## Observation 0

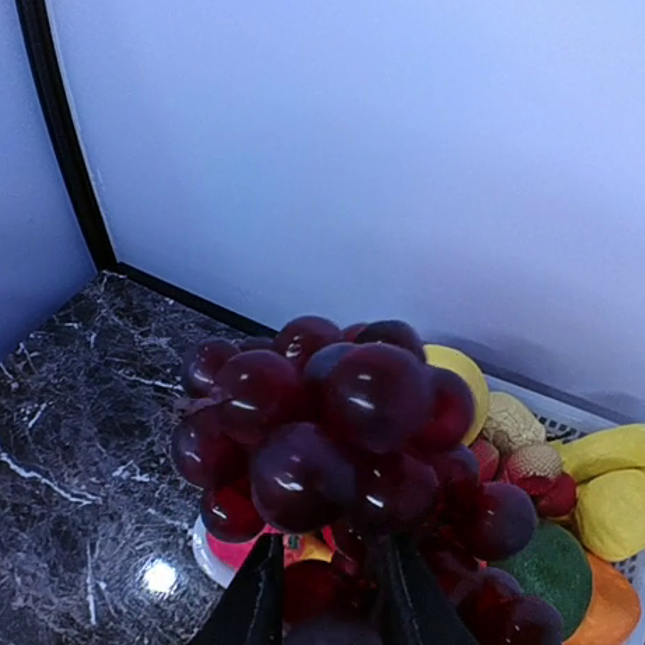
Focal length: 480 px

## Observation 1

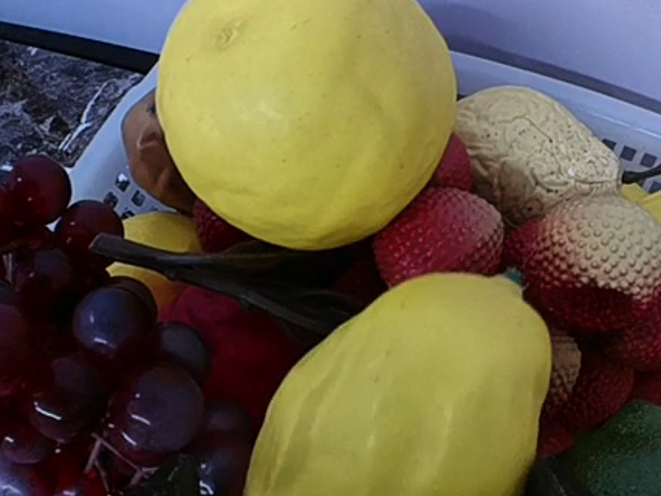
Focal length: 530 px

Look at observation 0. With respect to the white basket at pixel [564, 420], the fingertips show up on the left side of the frame.
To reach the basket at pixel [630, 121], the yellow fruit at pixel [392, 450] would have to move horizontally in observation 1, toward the right.
